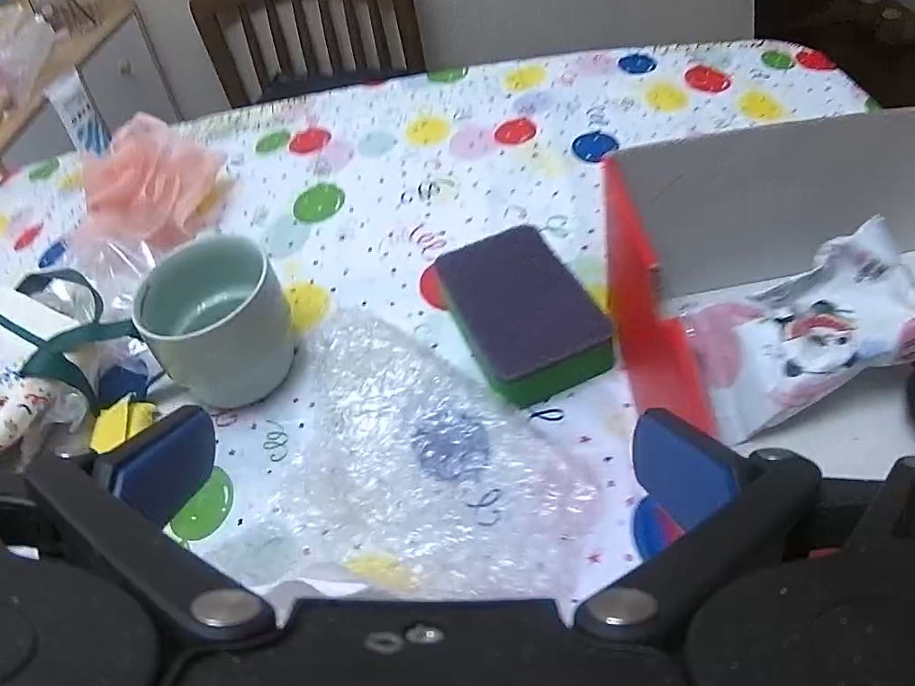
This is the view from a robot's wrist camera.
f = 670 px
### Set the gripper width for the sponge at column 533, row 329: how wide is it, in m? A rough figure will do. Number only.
0.07

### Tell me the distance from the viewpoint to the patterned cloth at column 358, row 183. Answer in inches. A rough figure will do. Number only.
21

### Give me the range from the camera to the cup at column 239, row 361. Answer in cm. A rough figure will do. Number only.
35

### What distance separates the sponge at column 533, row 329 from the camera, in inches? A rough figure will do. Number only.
14

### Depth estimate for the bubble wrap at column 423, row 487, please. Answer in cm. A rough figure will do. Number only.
32

